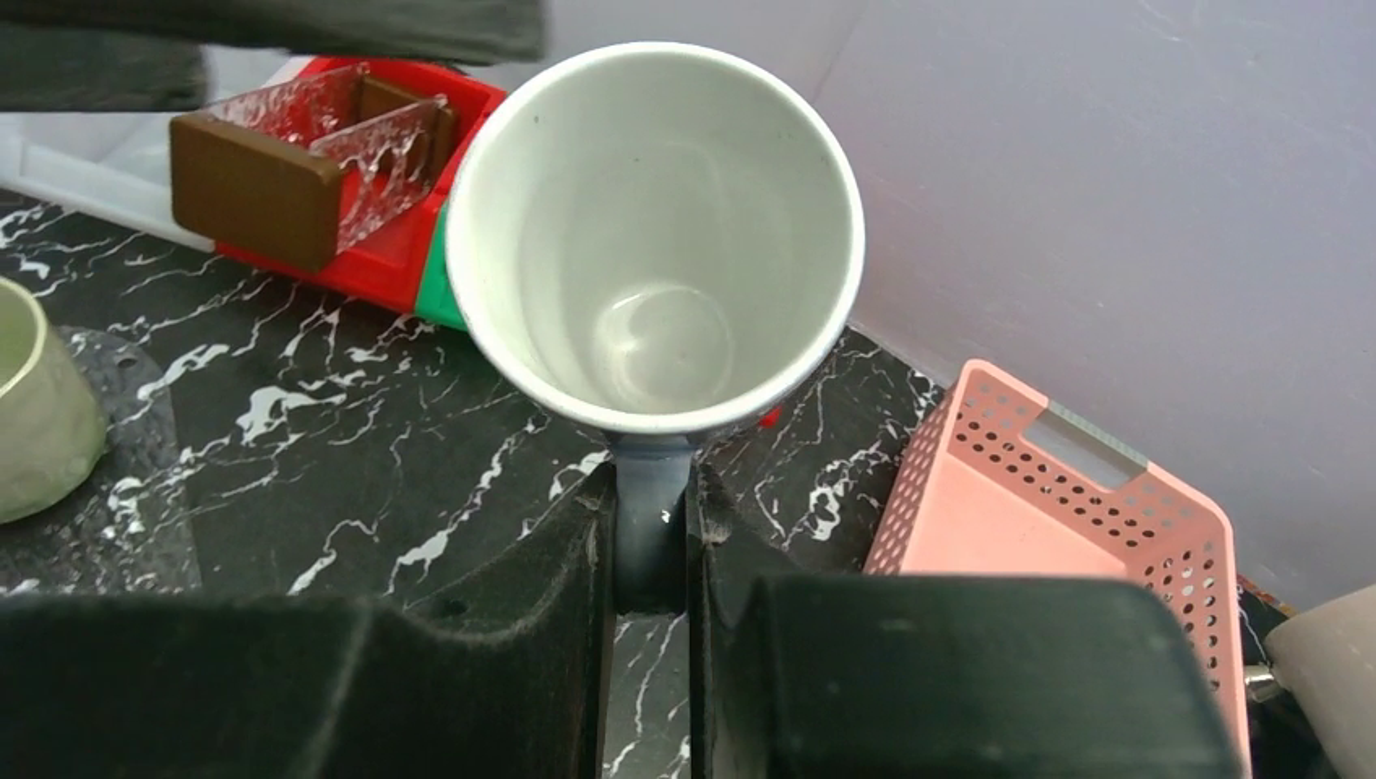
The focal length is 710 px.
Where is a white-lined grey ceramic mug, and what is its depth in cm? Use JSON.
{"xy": [649, 244], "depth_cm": 15.1}
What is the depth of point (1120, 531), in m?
0.514
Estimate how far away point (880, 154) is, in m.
0.515
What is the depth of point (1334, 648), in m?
0.420
